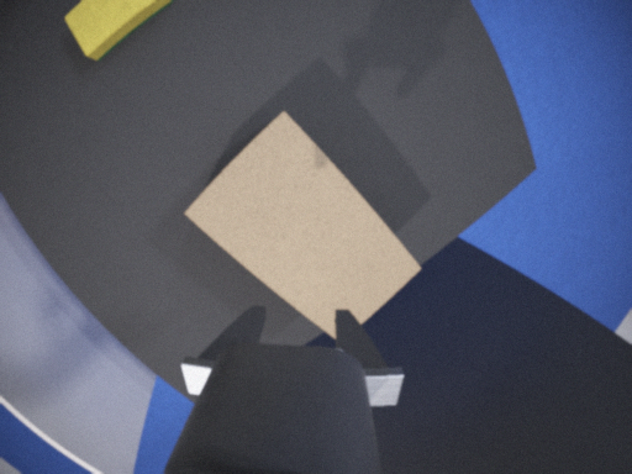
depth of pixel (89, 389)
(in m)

Maybe 0.401 meters.

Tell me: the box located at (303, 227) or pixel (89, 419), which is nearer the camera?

The box located at (303, 227), I think.

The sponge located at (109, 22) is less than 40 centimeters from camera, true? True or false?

True

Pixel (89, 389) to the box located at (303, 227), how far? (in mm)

That's roughly 526 millimeters.

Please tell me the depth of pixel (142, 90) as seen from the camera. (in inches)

Its depth is about 10.7 inches.

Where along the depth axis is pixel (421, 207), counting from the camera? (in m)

0.389 meters from the camera.

